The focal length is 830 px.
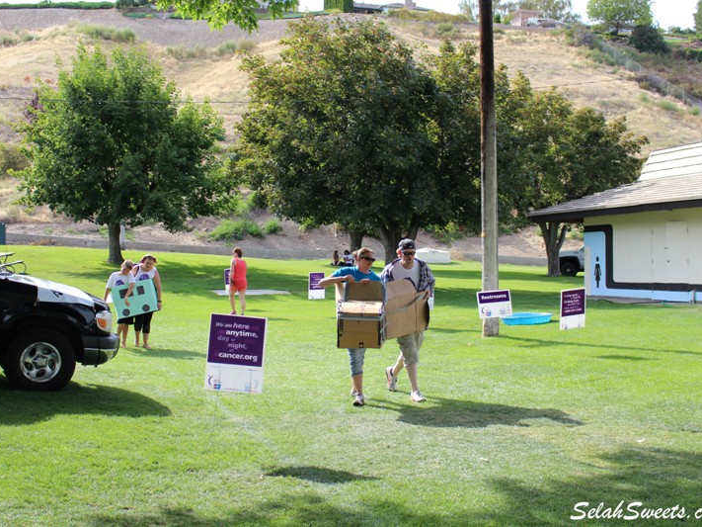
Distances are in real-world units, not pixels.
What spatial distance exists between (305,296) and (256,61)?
10592mm

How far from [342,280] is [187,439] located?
2.62m

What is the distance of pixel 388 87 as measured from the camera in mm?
32114

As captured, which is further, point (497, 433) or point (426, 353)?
point (426, 353)

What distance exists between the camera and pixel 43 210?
64.4m

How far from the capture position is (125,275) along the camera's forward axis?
1529cm

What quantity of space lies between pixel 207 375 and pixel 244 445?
873 mm

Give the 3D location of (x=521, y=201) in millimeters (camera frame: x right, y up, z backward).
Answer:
(8231, 2998, -40075)

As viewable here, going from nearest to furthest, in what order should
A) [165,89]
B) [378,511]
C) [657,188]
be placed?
[378,511]
[657,188]
[165,89]

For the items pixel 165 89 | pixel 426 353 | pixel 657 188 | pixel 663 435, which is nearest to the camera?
pixel 663 435

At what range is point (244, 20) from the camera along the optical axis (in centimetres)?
1225

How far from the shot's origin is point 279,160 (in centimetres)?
3325

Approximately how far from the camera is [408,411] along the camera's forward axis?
32.0 feet

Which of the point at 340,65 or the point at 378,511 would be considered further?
the point at 340,65

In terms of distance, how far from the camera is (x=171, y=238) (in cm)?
6311

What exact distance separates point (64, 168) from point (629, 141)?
32598mm

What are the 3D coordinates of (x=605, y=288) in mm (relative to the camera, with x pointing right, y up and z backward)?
(8907, -863, -29114)

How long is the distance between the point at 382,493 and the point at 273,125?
97.5 ft

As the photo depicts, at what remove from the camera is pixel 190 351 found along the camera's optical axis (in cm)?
1528

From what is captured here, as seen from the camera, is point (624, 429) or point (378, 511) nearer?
point (378, 511)

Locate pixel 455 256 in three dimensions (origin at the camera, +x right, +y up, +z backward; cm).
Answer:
(888, 59, -7049)

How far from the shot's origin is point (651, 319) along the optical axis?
2114 cm

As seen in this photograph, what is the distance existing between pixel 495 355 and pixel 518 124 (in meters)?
28.4
